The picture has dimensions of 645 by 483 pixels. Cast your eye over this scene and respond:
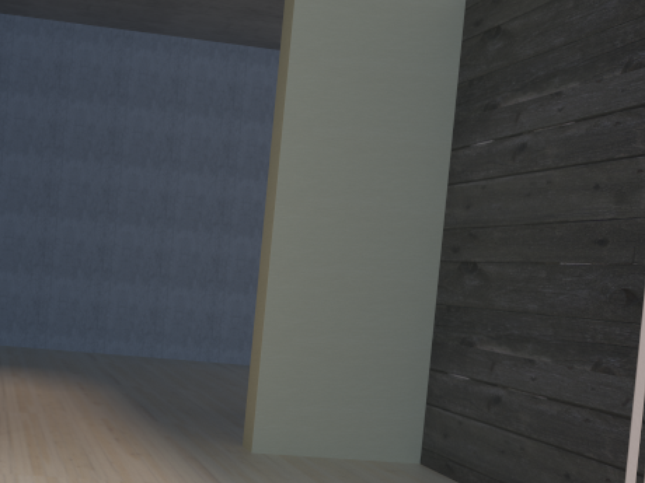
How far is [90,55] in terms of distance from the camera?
10499mm

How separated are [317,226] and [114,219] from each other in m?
5.28

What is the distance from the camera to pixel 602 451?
13.5 feet

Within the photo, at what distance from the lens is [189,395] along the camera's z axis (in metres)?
7.71

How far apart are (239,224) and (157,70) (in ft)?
4.90

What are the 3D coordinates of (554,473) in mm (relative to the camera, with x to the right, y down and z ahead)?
(814, 820, 4410)

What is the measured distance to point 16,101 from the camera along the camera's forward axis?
10332 millimetres

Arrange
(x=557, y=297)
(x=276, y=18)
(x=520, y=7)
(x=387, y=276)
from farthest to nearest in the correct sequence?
(x=276, y=18), (x=387, y=276), (x=520, y=7), (x=557, y=297)

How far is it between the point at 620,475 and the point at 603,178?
101 centimetres

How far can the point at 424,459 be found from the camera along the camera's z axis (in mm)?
5637

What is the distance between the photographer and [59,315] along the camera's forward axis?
10409mm

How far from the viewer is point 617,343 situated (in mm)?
4093

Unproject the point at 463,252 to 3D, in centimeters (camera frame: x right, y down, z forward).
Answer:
(61, 5, 545)

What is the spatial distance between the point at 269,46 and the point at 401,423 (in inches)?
228

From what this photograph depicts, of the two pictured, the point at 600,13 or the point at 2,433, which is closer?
the point at 600,13

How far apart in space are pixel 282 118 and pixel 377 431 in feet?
4.84

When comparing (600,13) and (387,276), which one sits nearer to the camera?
(600,13)

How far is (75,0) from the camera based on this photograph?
956cm

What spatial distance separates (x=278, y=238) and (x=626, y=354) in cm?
192

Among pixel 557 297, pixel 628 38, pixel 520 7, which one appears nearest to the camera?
pixel 628 38

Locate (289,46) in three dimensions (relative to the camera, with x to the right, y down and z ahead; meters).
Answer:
(-0.15, -0.86, 5.55)

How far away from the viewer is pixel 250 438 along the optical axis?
5525 mm

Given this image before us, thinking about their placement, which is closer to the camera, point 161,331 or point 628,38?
point 628,38
